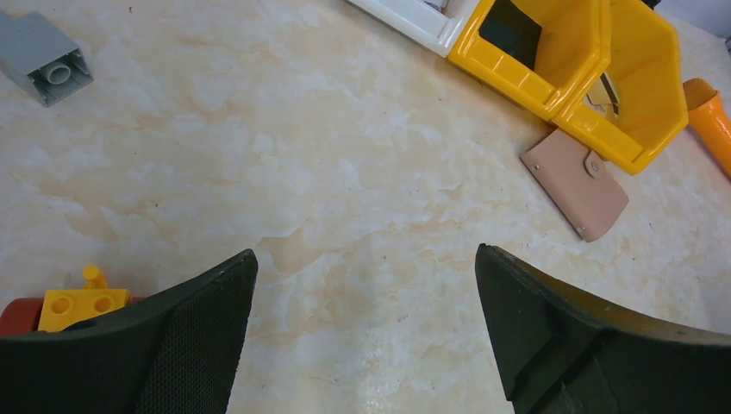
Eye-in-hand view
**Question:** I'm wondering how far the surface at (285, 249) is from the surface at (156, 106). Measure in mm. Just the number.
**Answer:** 127

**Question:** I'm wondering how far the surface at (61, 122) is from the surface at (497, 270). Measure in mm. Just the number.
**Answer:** 255

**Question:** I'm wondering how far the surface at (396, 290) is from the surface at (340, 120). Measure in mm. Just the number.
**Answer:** 138

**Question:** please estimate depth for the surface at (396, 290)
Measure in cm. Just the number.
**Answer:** 26.9

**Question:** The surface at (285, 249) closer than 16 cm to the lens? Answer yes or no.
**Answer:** No

